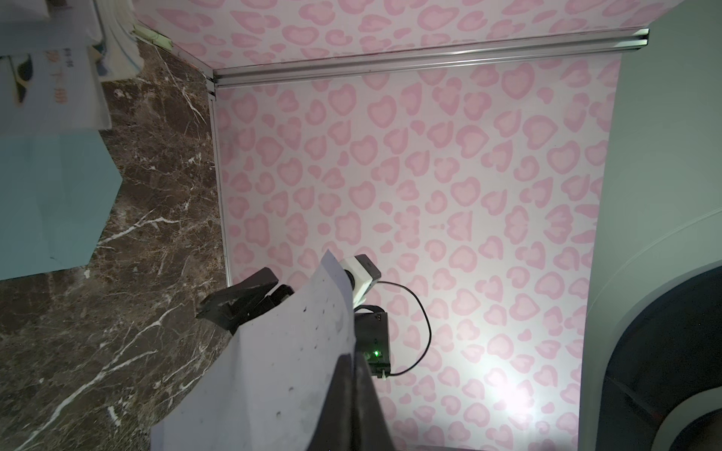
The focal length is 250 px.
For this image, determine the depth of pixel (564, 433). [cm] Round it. roughly 70 centimetres
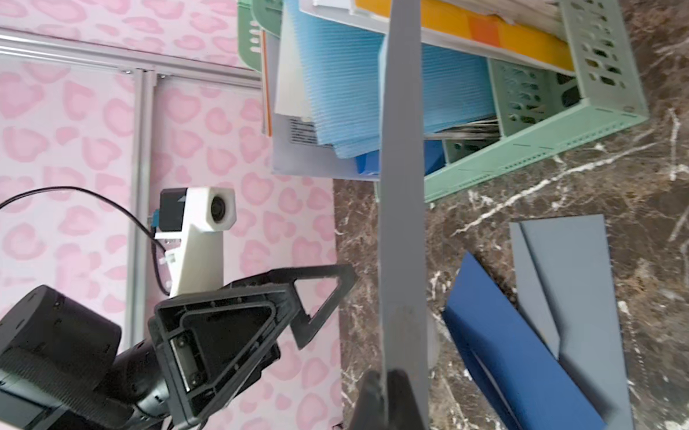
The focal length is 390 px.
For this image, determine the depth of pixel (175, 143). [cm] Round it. roughly 83 centimetres
